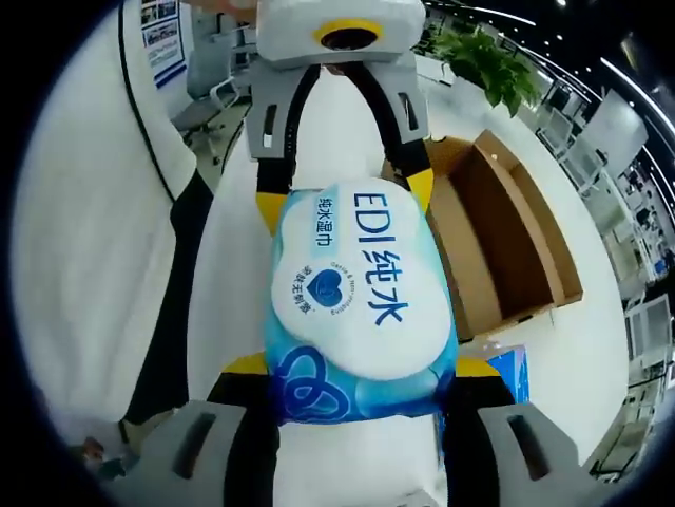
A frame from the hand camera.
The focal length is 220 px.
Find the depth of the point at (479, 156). Somewhere near 0.299m.
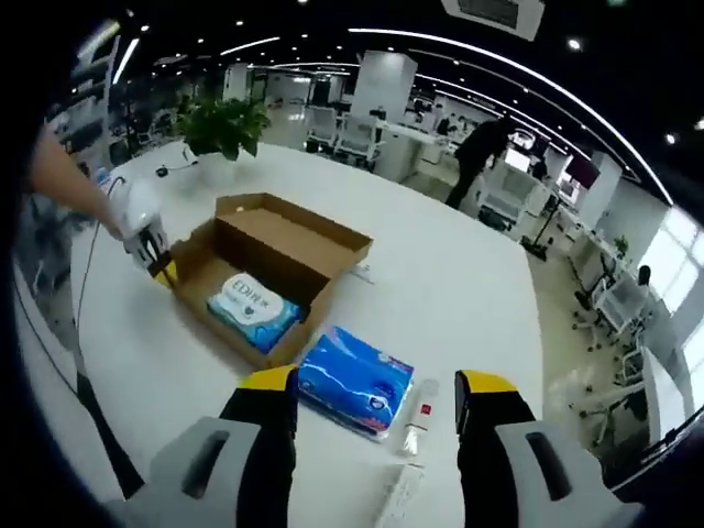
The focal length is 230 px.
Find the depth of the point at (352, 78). Somewhere near 4.255m.
